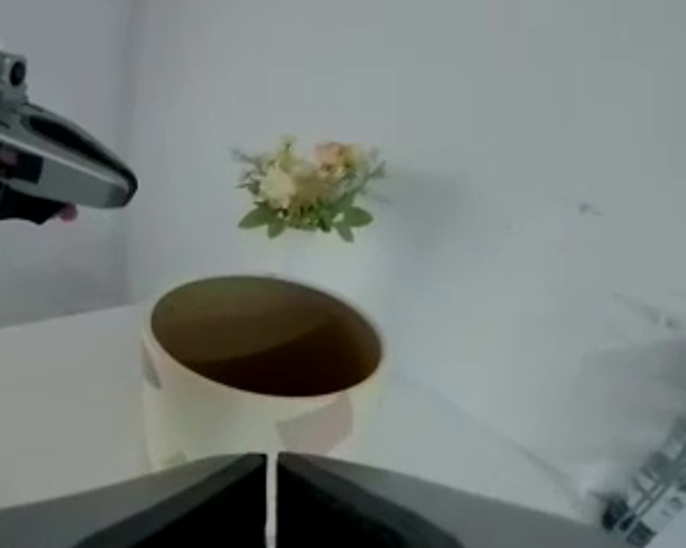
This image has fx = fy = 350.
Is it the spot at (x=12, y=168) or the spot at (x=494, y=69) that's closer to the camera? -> Should be the spot at (x=12, y=168).
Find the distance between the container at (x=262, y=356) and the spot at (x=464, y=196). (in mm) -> About 326mm.
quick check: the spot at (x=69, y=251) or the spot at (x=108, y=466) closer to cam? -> The spot at (x=108, y=466), it seems.
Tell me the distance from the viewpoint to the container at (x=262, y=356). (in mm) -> Maybe 348mm.
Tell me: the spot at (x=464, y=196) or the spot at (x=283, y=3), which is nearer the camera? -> The spot at (x=464, y=196) is the nearer one.
